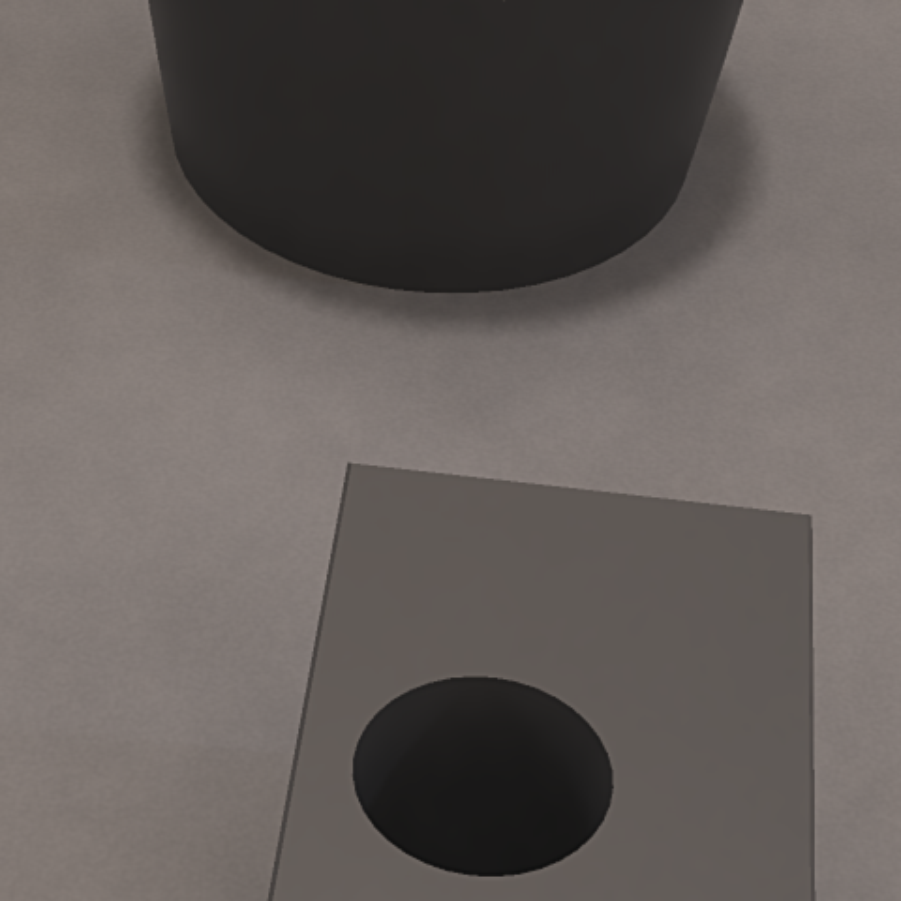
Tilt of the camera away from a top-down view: 48 degrees
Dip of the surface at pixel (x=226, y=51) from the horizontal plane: 83 degrees
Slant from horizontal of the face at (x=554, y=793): 90 degrees
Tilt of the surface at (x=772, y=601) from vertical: 90 degrees
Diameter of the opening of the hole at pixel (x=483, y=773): 25 millimetres
